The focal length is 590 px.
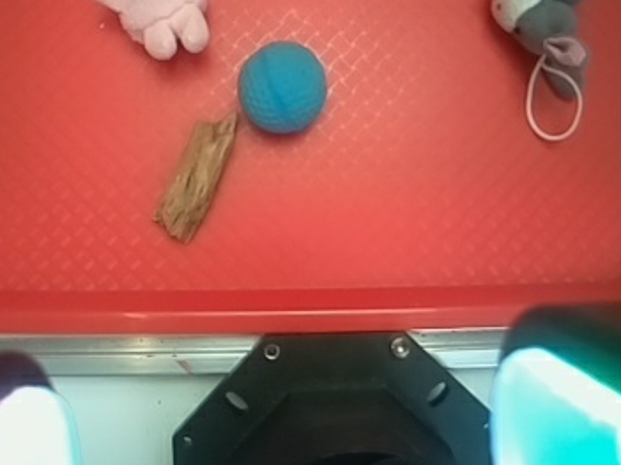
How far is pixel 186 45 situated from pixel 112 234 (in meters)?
0.095

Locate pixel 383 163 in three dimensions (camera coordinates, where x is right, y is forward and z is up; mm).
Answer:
(35, 281, 33)

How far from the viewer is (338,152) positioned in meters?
0.280

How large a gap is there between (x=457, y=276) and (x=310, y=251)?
0.233ft

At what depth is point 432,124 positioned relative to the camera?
28.3cm

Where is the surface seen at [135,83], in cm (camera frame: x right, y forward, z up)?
(-8.4, 27.3, 7.1)

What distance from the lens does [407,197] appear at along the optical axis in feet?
0.925

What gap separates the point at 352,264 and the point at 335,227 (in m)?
0.019

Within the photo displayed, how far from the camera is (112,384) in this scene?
10.86 inches

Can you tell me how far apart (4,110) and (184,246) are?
0.110 meters

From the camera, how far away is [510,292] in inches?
10.90

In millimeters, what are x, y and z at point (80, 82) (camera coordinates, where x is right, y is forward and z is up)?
(-111, 271, 72)

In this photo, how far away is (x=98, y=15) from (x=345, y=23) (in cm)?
12.1

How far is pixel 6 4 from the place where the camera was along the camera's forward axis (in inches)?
10.54

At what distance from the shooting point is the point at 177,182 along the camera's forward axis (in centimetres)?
26.7

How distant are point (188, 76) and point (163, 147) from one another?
36mm

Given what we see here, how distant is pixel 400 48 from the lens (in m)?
0.281

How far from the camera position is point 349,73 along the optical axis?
28.0cm
